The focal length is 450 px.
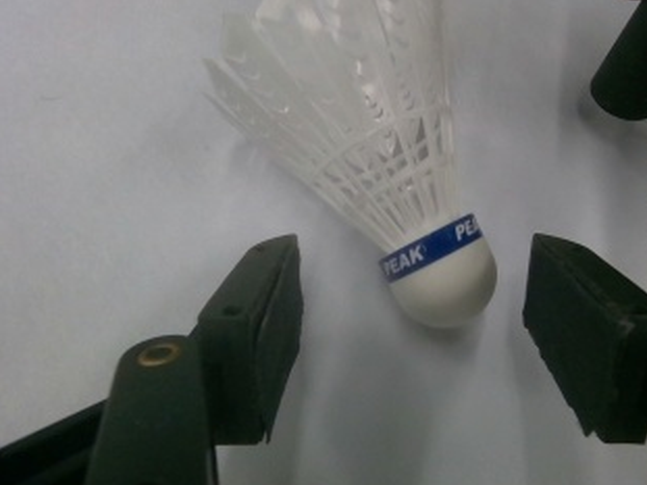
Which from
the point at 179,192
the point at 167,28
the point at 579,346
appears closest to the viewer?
the point at 579,346

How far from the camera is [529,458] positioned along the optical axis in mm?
102

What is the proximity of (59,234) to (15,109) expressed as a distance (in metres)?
0.042

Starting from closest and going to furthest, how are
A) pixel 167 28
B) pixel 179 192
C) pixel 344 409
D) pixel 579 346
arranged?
pixel 579 346, pixel 344 409, pixel 179 192, pixel 167 28

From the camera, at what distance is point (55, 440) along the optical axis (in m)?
0.062

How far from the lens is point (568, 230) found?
0.133 meters

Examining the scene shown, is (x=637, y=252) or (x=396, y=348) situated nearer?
(x=396, y=348)

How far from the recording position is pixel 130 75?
0.140 m

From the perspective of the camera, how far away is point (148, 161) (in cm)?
12.7

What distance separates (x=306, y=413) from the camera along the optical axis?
102 millimetres

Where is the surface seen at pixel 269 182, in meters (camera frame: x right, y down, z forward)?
(-0.015, -0.017, 0.128)

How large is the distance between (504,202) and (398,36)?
67 millimetres

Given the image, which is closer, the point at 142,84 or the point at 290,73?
the point at 290,73

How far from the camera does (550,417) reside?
4.20 inches

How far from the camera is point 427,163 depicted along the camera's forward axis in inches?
3.71

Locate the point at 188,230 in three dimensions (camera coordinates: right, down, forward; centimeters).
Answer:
(-3.4, -0.3, 12.0)

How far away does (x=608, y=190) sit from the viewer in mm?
142

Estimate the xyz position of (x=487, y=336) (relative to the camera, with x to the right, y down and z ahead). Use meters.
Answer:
(0.043, 0.025, 0.115)

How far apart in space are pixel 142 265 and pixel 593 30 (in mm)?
197

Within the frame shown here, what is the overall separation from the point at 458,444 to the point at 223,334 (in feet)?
0.221

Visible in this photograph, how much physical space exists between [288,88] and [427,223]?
4.1 cm

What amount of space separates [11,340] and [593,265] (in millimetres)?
119

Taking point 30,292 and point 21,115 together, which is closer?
point 30,292
